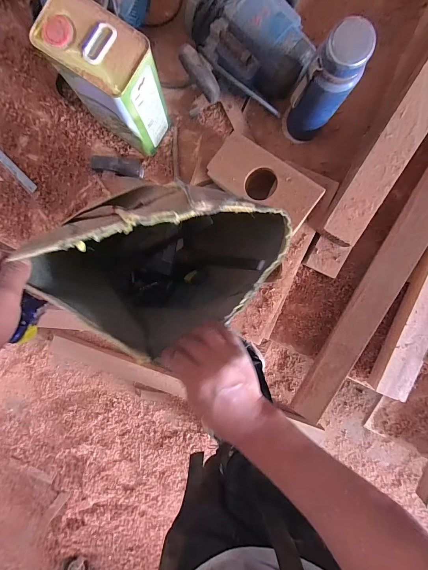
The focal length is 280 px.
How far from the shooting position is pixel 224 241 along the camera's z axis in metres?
0.566

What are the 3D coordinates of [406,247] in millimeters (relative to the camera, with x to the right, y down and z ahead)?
(401, -78, 593)

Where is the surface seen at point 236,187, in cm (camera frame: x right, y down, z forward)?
(4.9, -20.8, 60.9)

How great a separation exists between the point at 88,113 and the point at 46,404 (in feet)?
4.186

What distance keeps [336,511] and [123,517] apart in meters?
1.528

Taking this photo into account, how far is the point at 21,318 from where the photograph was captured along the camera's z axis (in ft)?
0.935

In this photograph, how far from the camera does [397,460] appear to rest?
132.8cm

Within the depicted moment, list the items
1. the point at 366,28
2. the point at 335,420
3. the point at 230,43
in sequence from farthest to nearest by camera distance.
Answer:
1. the point at 335,420
2. the point at 230,43
3. the point at 366,28

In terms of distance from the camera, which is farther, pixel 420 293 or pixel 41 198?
pixel 41 198

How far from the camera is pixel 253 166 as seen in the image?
0.607 m

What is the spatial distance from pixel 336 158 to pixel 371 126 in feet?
0.340

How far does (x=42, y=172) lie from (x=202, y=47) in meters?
0.474

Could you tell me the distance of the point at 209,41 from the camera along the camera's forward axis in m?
0.557

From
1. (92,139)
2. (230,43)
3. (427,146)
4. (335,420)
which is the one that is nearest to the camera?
(230,43)

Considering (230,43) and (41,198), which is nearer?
(230,43)

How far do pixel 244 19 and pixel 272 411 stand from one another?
0.682 m

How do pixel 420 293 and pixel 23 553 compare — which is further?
pixel 23 553

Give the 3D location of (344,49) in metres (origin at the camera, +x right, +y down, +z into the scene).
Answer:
(0.182, -0.330, 0.399)

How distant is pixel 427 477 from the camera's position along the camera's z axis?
2.449ft

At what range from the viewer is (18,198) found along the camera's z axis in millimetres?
730

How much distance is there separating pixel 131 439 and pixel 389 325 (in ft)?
3.980

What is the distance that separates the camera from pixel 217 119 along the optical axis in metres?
0.668

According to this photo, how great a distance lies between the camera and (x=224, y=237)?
0.563 m
